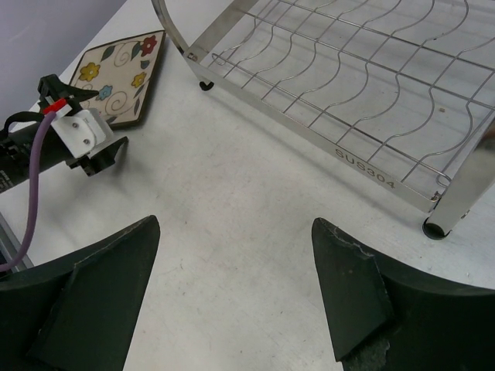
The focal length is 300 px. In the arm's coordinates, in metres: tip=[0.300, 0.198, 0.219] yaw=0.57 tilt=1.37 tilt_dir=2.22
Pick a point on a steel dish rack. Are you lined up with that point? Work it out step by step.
Steel dish rack: pixel (384, 83)
Spot straight below the gripper: (306, 287)
Error right in the picture ≈ 0.119 m
Error up in the picture ≈ 0.242 m
Picture right, in the arm's axes = (cos(yaw), sin(yaw)) = (cos(0.57), sin(0.57)) = (0.842, 0.540)
Picture up, in the arm's axes = (-sin(yaw), cos(yaw)) = (-0.540, 0.842)
Move = error right × picture right + error up × picture up = 0.119 × (0.842, 0.540) + 0.242 × (-0.540, 0.842) = (-0.030, 0.268) m
Target = tip + move = (0.300, 0.198) + (-0.030, 0.268) = (0.270, 0.466) m
Distance to move = √((-0.030)² + 0.268²) = 0.270 m
Lined up (within 0.02 m)? 0.270 ≥ 0.02, so no
